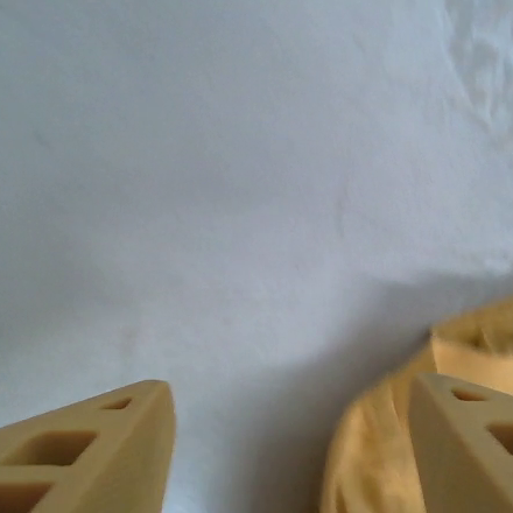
If the hand keeps moving straight where it points, how far until the fingertips are level with the cloth @ column 498, row 363? Report lengths in centimetres. Answer in JSON. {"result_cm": 5.6}
Tell me the sideways offset of the cloth @ column 498, row 363 relative to the end effector. Report lengths in centimetres. Answer in JSON. Positive means right. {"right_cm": 7.6}
